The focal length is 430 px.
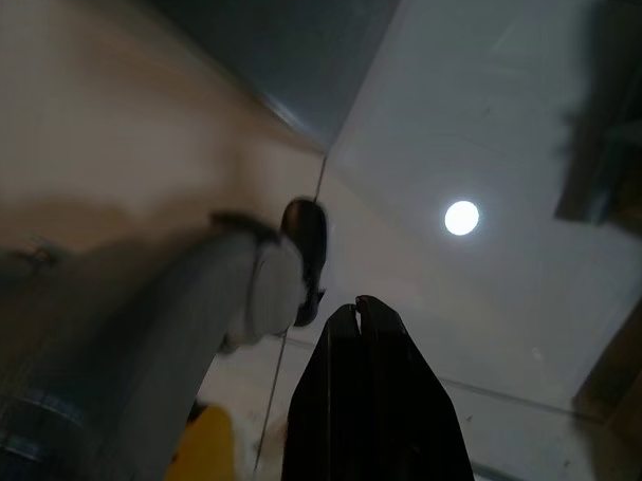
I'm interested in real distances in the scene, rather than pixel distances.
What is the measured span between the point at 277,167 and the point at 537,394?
0.504 meters

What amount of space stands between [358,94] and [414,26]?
113 millimetres

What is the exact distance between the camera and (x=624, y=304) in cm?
59.4

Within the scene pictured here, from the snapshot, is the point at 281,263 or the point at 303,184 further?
the point at 303,184

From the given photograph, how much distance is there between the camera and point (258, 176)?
2.023 feet

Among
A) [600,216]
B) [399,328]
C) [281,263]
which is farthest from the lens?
[600,216]

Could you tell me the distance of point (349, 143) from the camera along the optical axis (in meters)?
0.597

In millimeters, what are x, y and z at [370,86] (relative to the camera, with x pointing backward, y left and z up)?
(-581, -68, 210)

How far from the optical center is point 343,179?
0.605 metres

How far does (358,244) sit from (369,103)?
19.7 centimetres

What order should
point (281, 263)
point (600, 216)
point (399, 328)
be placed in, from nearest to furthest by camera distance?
1. point (399, 328)
2. point (281, 263)
3. point (600, 216)

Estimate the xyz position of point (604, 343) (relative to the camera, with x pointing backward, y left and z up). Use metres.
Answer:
(-0.605, -0.402, -0.145)

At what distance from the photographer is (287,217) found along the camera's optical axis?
0.598 metres

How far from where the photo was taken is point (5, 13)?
0.634 m

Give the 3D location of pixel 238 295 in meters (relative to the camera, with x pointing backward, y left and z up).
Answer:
(-0.265, 0.051, -0.034)

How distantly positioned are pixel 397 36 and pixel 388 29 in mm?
15

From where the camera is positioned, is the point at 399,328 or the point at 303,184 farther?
the point at 303,184

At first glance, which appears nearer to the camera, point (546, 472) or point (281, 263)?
point (281, 263)

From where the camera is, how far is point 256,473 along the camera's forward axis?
67.3 cm

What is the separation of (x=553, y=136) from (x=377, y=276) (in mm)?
305

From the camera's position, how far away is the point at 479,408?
63.7 cm

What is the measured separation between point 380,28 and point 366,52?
0.035 meters

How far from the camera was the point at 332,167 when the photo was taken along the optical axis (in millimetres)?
604
